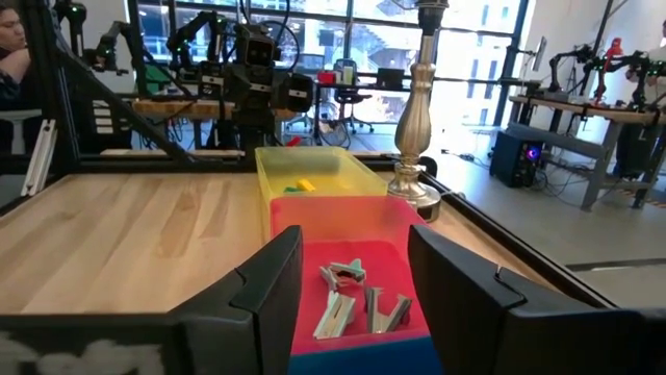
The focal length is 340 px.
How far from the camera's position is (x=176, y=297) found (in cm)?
35.3

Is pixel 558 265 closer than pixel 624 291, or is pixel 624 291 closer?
pixel 558 265

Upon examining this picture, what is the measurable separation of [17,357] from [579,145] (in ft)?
11.533

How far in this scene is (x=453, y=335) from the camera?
3.26 inches

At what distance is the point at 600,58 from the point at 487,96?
150.7 cm

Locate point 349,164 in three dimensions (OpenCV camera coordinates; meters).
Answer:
(0.035, -0.044, 0.693)

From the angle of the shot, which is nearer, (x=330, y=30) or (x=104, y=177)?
(x=104, y=177)

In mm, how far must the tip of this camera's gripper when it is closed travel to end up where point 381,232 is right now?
387

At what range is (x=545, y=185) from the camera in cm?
312.5

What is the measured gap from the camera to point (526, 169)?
9.950 ft

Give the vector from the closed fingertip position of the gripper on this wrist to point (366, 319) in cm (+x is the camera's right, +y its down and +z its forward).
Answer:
(2.4, 11.3, 22.6)

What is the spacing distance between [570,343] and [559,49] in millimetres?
4483

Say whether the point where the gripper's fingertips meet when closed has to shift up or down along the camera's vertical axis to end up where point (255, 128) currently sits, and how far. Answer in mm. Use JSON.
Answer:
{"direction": "up", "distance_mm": 140}

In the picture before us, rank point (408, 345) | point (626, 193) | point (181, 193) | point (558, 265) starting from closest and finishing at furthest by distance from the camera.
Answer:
1. point (408, 345)
2. point (558, 265)
3. point (181, 193)
4. point (626, 193)

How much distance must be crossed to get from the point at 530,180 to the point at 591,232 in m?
0.774

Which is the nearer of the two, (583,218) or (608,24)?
(583,218)

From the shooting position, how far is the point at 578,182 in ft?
10.484

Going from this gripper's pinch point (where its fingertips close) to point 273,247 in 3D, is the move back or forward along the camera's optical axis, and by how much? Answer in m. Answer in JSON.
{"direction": "back", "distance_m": 0.019}

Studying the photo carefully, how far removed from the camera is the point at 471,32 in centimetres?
410.2

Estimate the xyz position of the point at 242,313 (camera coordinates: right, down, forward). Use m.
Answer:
(-0.015, 0.022, 0.058)

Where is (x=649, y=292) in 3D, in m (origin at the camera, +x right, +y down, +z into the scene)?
(1.707, 0.571, 1.803)

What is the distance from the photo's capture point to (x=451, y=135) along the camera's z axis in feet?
14.242

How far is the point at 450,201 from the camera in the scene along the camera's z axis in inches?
24.82

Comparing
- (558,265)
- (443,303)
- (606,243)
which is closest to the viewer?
(443,303)

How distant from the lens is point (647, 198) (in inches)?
115.22

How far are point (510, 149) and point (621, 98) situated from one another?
3.009ft

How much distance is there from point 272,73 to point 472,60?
4290 mm
